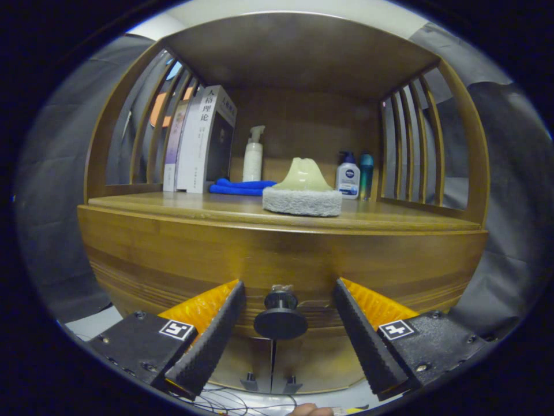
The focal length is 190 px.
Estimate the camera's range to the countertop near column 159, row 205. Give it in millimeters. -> It's 152 millimeters away.
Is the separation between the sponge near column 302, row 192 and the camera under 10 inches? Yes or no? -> Yes
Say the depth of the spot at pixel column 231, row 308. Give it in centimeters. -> It's about 10.4 centimeters away.
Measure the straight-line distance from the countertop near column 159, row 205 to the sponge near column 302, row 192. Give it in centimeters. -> ~13.5 centimeters
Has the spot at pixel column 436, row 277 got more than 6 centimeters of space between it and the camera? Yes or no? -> Yes
